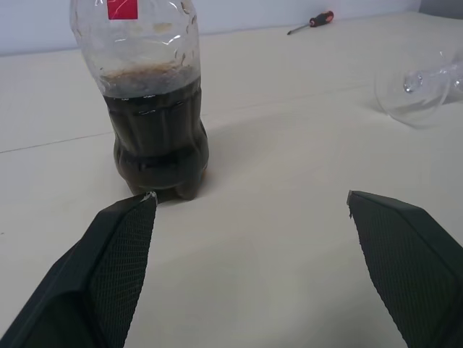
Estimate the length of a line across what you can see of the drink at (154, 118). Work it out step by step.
Real size ≈ 7.6 cm
Opposite edges: (149, 70), (163, 189)
Apparent size = √((163 - 149)² + (189 - 70)²) = 120 px
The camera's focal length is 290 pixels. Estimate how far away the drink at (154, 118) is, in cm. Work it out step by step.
Depth = focal length × real size / apparent size = 290 × 7.6 / 120 = 18.4 cm
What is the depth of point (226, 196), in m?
0.213
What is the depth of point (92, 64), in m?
0.154
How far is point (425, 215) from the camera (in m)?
0.072
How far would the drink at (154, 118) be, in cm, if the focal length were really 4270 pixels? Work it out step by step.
Depth = focal length × real size / apparent size = 4270 × 7.6 / 120 = 270.4 cm
